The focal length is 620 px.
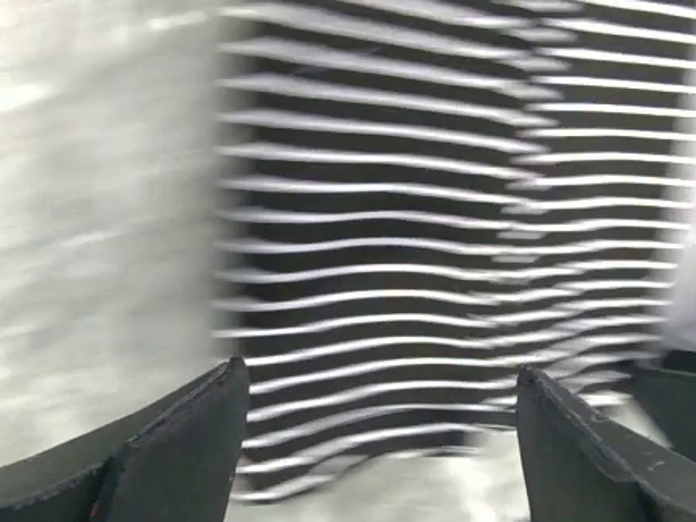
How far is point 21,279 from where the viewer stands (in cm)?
18.4

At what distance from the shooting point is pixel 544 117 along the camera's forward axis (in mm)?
243

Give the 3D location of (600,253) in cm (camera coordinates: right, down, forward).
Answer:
(11.6, -0.3, 27.7)

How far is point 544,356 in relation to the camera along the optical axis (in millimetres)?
281

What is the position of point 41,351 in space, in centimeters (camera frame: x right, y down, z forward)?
(-9.1, 2.7, 19.1)

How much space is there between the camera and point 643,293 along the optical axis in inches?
11.73

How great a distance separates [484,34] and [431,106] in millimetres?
33

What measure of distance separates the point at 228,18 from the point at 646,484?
16.6 cm

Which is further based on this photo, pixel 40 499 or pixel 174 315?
pixel 174 315

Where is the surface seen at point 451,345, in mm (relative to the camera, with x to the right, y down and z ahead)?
(44, 36, 256)

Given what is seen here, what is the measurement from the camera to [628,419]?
321 millimetres

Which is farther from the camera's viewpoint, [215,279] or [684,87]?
[684,87]

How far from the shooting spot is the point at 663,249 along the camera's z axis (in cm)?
29.5

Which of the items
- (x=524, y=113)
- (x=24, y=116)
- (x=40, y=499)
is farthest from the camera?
(x=524, y=113)

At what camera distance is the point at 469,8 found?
0.22 m

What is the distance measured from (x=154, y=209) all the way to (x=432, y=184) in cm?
9.8

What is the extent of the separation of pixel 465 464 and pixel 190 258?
16.1cm

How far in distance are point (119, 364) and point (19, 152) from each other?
0.07m

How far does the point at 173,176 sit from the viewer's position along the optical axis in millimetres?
193

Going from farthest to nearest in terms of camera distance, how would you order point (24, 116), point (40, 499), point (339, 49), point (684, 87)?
point (684, 87) > point (339, 49) > point (24, 116) > point (40, 499)

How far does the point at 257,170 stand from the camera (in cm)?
20.3

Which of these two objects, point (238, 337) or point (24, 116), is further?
point (238, 337)

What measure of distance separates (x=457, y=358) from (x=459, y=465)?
0.186 feet
